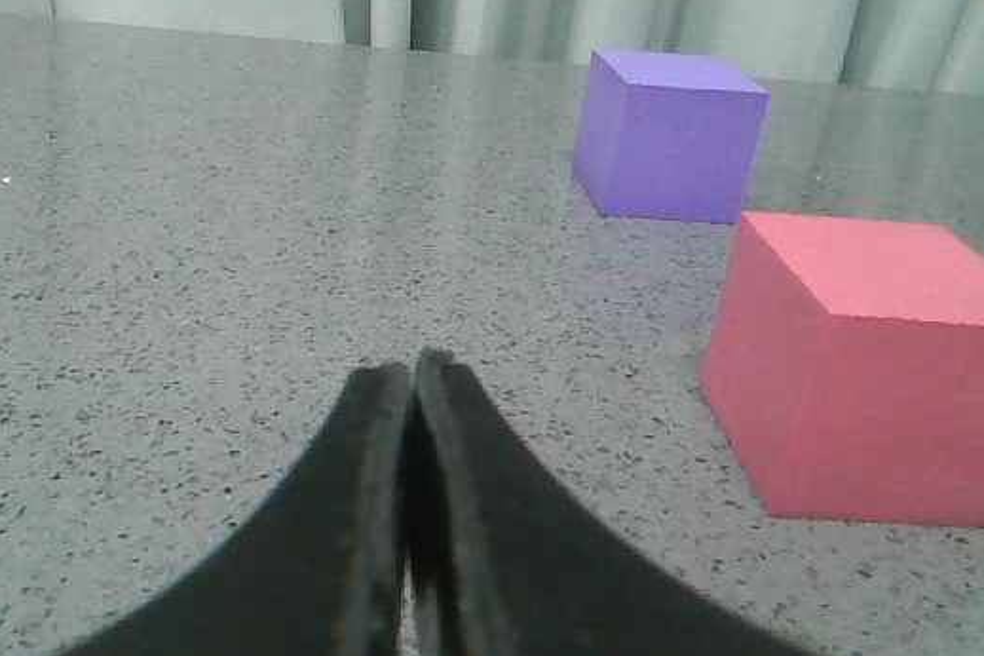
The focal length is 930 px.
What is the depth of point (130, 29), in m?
0.62
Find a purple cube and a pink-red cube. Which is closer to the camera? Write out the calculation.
Purple cube: pixel (669, 135), depth: about 39.0 cm
Pink-red cube: pixel (863, 362), depth: about 21.8 cm
Depths: 21.8 < 39.0
Closer to the camera: pink-red cube
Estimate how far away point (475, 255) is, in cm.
35.7
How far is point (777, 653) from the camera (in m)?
0.06
